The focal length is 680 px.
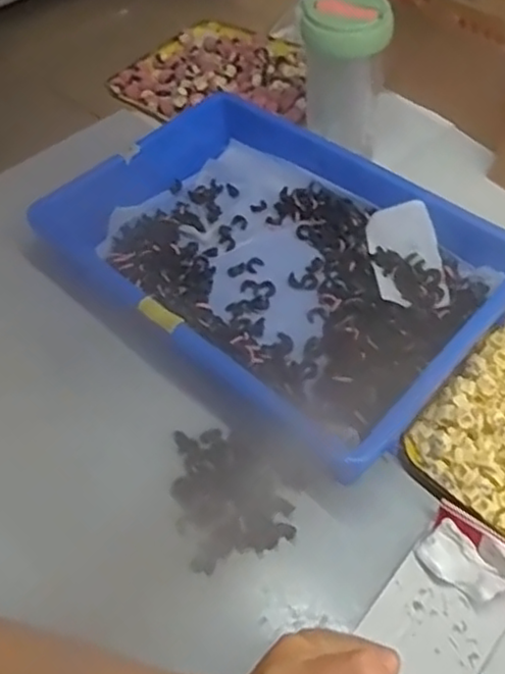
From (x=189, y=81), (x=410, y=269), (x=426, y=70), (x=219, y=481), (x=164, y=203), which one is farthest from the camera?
(x=426, y=70)

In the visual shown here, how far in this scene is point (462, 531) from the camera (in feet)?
1.466

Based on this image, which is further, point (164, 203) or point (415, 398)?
point (164, 203)

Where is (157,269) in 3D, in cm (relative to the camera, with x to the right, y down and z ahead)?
(-8.3, -6.0, 60.1)

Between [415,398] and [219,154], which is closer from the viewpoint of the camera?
[415,398]

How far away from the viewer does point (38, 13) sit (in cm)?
245.9

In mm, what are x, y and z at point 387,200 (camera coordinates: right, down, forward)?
(120, -122, 592)

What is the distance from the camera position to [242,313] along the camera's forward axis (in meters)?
0.576

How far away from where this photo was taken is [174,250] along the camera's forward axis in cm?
61.5

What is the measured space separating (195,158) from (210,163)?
2.3cm

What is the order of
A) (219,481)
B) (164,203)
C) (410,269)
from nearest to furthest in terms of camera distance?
(219,481) < (410,269) < (164,203)

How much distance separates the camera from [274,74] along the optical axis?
2.548ft

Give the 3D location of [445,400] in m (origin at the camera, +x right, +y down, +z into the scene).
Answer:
(0.142, 0.046, 0.500)

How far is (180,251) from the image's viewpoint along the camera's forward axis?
0.615 metres

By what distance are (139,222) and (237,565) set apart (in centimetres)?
32.2

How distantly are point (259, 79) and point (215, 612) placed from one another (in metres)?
0.580

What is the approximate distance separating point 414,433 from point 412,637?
0.432 feet

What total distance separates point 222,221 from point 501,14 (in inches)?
12.35

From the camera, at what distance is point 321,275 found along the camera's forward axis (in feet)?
1.963

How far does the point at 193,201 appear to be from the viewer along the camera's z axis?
26.10 inches

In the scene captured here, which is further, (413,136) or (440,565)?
(413,136)

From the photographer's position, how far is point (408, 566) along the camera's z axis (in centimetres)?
45.0

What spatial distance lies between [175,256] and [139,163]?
10.8 centimetres
